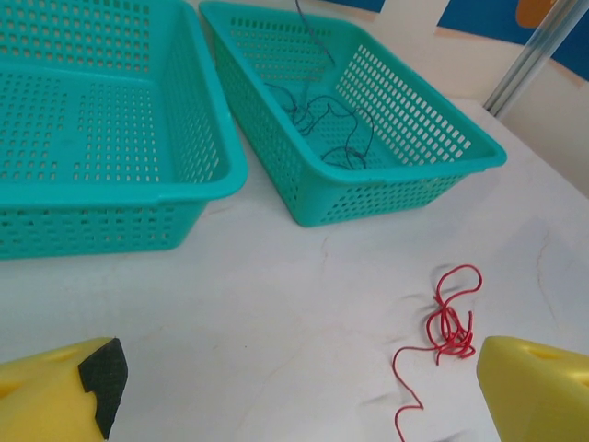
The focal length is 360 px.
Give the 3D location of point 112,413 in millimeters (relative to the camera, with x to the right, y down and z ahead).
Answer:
(-46, 49, 90)

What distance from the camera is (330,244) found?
37.4cm

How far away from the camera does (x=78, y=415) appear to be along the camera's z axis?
0.252 ft

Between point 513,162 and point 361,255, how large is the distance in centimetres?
43.4

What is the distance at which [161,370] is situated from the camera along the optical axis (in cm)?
24.7

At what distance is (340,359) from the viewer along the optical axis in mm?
290

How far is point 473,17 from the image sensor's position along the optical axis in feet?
2.11

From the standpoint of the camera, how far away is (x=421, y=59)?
0.68m

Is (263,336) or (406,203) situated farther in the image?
(406,203)

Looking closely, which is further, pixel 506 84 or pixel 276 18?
pixel 506 84

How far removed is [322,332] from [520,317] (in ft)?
0.76

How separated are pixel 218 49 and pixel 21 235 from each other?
0.30 m

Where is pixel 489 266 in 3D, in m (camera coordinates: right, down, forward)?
(0.228, 0.054, 0.422)

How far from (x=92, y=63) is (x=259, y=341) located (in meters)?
0.39

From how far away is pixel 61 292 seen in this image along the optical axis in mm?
263

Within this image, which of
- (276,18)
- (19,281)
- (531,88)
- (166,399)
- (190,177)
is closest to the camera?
(166,399)

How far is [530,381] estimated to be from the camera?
75mm

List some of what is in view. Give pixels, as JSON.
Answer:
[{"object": "red cable", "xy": [448, 327]}, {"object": "black cable", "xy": [348, 149]}]
